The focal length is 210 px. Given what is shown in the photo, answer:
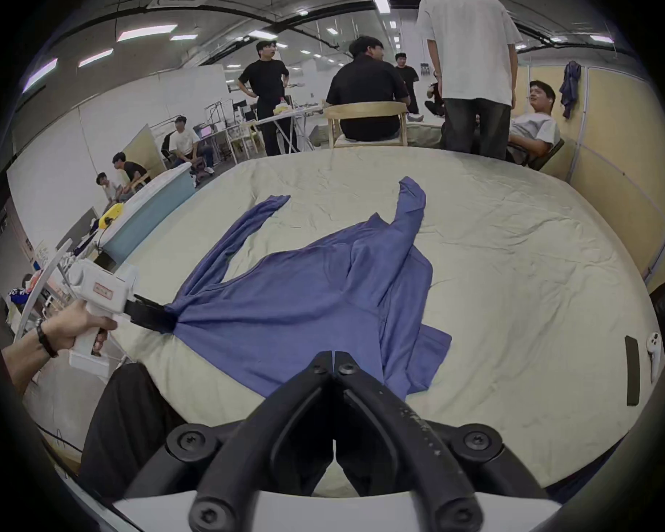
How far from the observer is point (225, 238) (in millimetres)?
476

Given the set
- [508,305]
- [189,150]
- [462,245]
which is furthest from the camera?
[189,150]

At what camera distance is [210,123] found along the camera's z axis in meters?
3.563

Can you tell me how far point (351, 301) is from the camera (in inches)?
12.11

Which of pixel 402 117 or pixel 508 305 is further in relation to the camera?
pixel 402 117

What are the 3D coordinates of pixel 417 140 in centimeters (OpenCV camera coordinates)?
(77.4, -115.0, 155.7)

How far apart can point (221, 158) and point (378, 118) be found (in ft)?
14.740

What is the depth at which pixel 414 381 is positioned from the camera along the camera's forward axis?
8.20 inches

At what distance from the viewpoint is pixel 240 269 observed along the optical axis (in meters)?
0.402

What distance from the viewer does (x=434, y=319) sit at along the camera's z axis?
0.262 m

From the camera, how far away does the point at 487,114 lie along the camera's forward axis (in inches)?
24.23

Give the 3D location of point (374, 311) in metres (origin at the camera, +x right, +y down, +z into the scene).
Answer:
(0.060, 0.066, 0.288)

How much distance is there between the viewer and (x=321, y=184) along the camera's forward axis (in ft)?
2.075

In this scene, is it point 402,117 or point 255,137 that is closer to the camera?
point 402,117

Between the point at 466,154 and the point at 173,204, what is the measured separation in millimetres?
1431

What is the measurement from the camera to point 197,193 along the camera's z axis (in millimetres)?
869

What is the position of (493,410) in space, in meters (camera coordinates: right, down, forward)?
(0.192, 0.175, 0.154)

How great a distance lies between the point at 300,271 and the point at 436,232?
11.17 inches

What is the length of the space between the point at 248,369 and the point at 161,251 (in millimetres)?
572

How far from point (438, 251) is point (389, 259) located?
9.7 cm

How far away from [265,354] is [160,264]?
0.497m

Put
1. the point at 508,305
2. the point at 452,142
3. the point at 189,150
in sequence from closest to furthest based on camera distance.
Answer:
1. the point at 508,305
2. the point at 452,142
3. the point at 189,150
